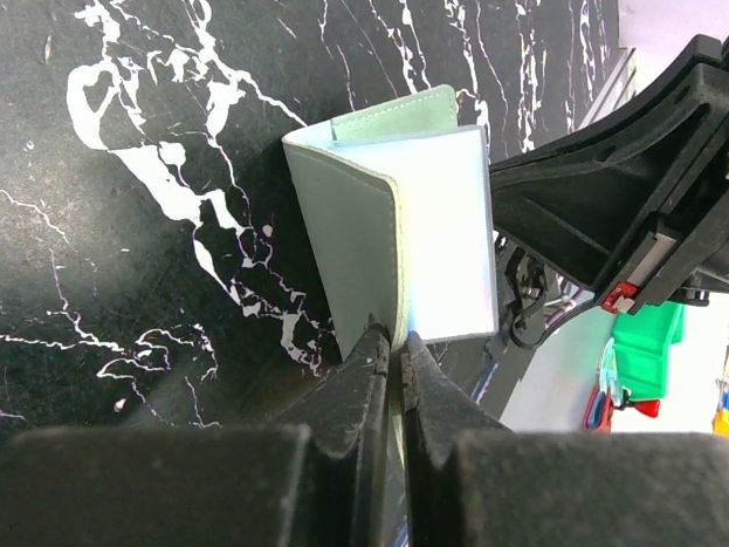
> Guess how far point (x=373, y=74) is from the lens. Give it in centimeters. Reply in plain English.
Point (x=373, y=74) appears at a camera distance of 21.6cm.
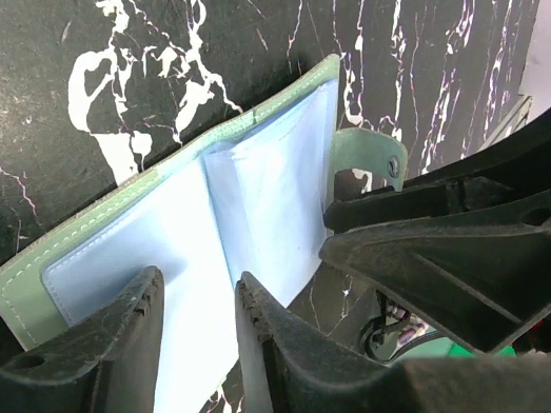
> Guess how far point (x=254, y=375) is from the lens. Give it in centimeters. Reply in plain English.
Point (x=254, y=375) appears at a camera distance of 9.0cm.
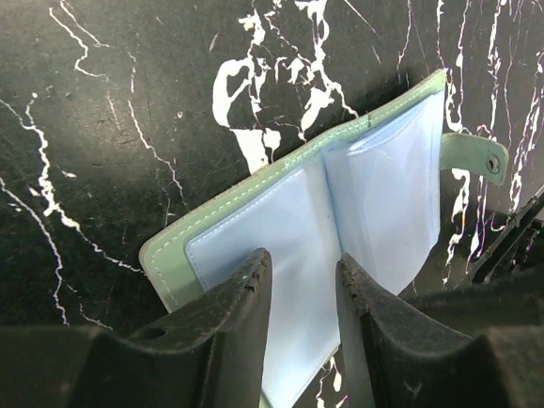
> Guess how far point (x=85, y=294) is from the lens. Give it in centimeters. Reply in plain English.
Point (x=85, y=294) appears at a camera distance of 11.6cm.
